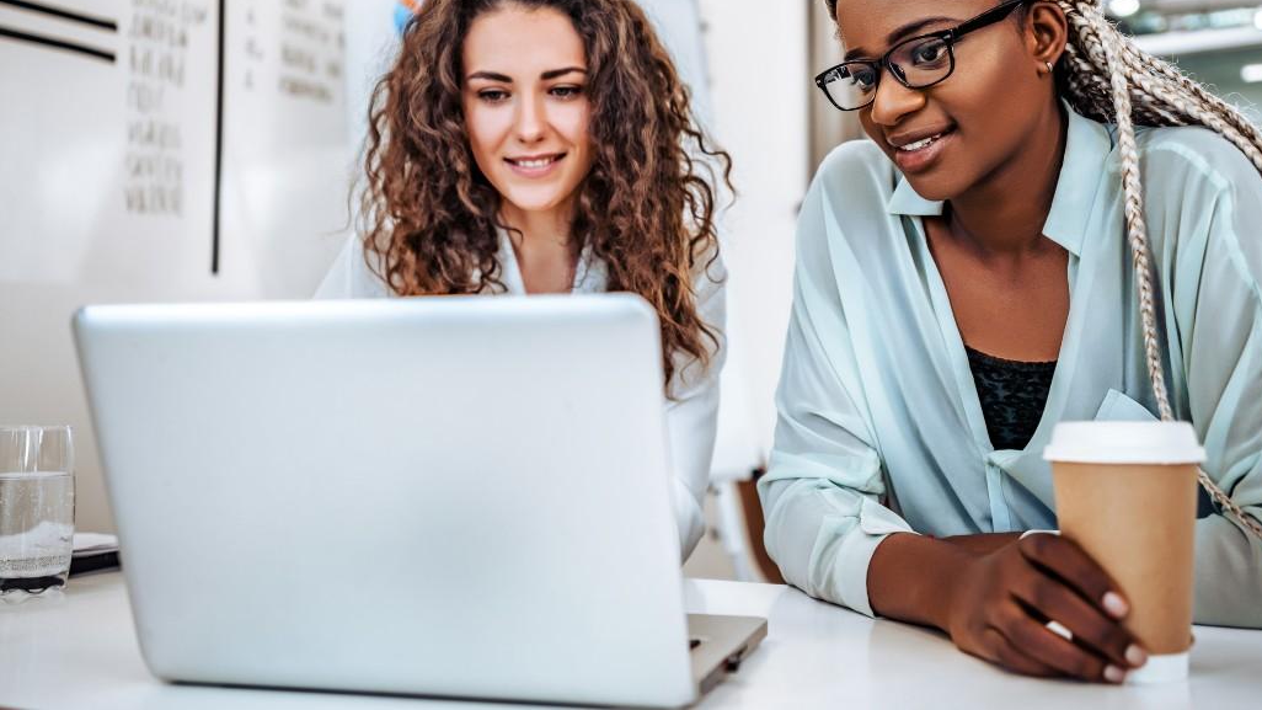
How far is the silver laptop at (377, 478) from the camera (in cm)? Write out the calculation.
Opposite edges: (138, 633), (764, 620)
Real size: about 33.8 cm
Size in the image = sqrt((764 - 138)^2 + (633 - 620)^2) = 626 px
Focal length: about 1150 px
Distance from the camera = focal length * real size / size in the image = 1150 * 33.8 / 626 = 62.1 cm
